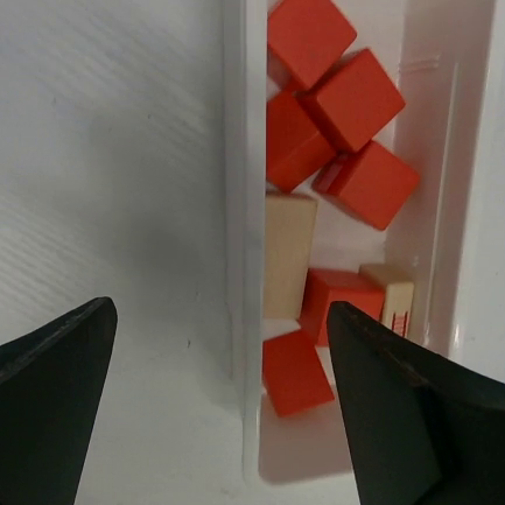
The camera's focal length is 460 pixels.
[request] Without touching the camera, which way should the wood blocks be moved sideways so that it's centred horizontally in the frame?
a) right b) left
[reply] b)
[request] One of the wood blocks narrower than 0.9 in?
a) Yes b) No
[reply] b)
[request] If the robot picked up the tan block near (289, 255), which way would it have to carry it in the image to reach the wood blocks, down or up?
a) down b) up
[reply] b)
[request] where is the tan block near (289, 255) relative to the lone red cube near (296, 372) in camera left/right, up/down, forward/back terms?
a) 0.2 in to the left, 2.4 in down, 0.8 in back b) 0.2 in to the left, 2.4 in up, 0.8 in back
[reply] b)
